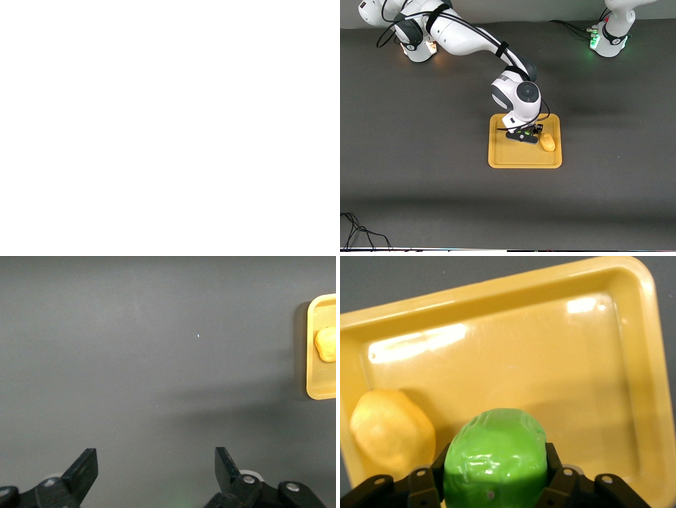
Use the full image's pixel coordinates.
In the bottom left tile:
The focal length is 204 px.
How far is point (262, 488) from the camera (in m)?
0.101
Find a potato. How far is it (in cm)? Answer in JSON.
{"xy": [328, 344], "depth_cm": 49.6}
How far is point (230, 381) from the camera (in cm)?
55.4
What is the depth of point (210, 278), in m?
0.501
